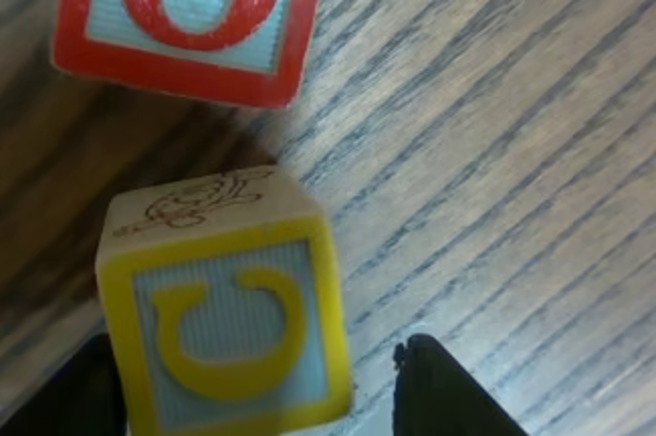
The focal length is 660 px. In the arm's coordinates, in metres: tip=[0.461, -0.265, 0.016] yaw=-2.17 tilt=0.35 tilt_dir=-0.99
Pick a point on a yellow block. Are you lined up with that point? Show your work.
Yellow block: pixel (225, 330)
Going straight down, the gripper lands at: (245, 370)
Error right in the image ≈ -0.004 m
Error up in the image ≈ 0.011 m
Image right, in the arm's axes = (cos(yaw), sin(yaw)) = (cos(-2.17), sin(-2.17)) = (-0.564, -0.826)
Image up, in the arm's axes = (-sin(yaw), cos(yaw)) = (0.826, -0.564)
Move = error right × image right + error up × image up = -0.004 × (-0.564, -0.826) + 0.011 × (0.826, -0.564) = (0.011, -0.003) m
New position = tip + move = (0.461, -0.265) + (0.011, -0.003) = (0.472, -0.268) m
Length of the move = √(0.011² + (-0.003)²) = 0.011 m
Lined up (within 0.02 m)? 0.011 < 0.02, so yes
